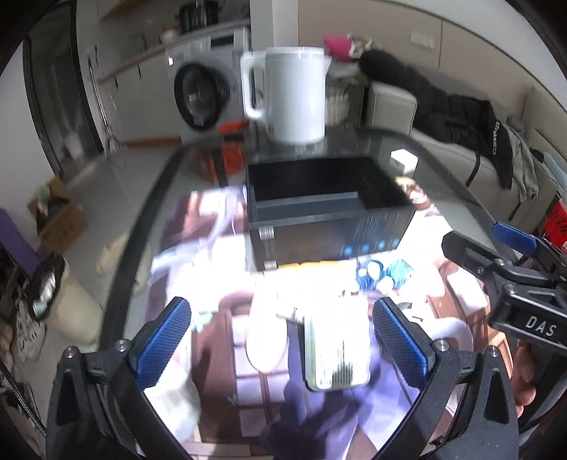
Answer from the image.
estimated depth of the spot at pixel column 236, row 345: 18.2 cm
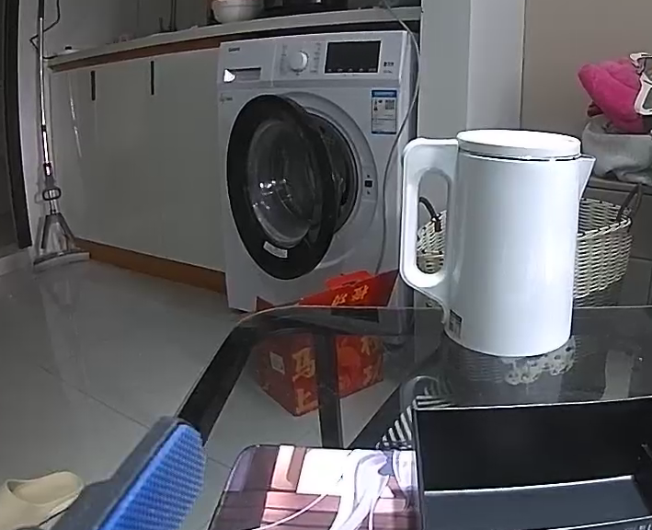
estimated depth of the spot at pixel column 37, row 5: 210.4 cm
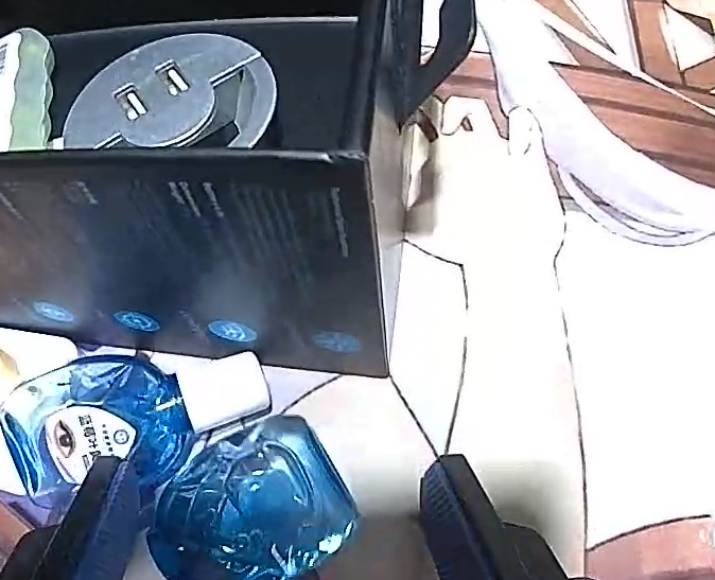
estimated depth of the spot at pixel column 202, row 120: 15.3 cm
